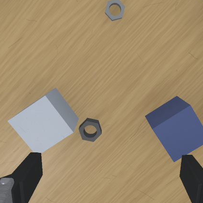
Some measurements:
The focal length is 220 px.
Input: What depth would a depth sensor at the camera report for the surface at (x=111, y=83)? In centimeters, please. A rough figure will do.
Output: Maybe 18 centimeters.
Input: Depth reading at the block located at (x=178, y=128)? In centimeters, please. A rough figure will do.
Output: The block located at (x=178, y=128) sits about 15 centimeters away.
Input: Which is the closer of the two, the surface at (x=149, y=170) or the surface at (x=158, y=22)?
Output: The surface at (x=158, y=22) is closest.
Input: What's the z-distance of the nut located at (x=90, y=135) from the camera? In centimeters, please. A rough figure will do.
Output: I'd say 18 centimeters.
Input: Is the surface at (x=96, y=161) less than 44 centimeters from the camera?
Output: yep
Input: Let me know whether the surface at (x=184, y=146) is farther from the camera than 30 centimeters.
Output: nope
